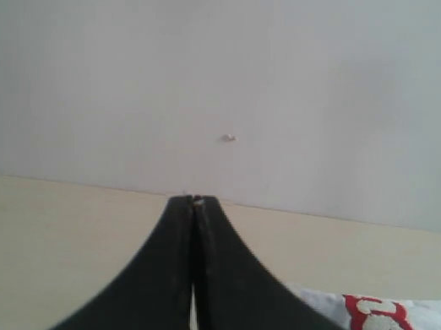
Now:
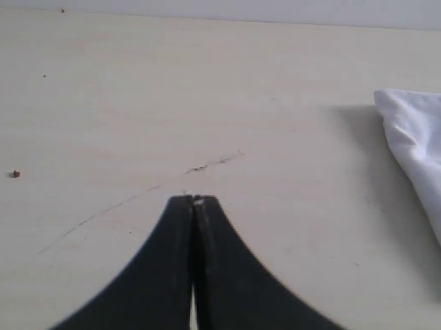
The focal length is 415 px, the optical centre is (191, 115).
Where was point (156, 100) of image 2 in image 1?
[69, 285]
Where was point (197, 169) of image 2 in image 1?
out of view
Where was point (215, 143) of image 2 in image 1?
out of view
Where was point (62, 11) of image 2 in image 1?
out of view
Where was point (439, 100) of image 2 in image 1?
[327, 300]
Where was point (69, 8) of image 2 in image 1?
out of view
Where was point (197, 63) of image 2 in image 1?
[115, 241]
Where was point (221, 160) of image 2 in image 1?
out of view
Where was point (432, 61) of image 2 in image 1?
[325, 249]
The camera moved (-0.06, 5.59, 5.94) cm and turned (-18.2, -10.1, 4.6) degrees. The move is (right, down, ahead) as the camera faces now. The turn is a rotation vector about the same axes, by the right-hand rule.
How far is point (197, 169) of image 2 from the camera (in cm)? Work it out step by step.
In image 1: out of view, so can't triangulate
Depth by eye ≈ 38.0 cm
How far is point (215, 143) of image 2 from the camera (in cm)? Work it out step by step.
In image 1: out of view, so can't triangulate
Depth by eye ≈ 41.1 cm
